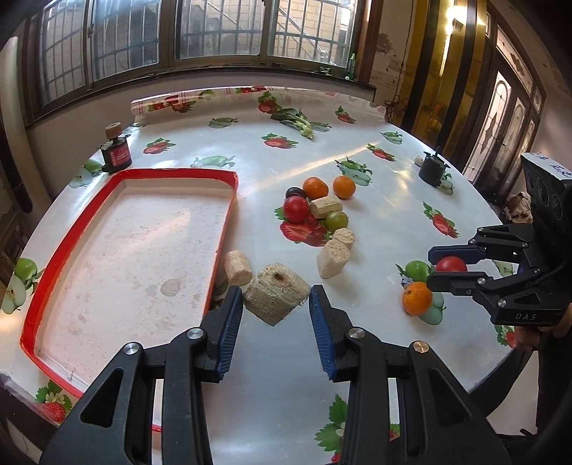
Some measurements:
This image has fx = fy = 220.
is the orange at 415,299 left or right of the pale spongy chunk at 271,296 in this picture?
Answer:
right
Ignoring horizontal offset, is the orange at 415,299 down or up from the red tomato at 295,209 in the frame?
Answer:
down
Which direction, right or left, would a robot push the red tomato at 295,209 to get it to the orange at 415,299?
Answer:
right
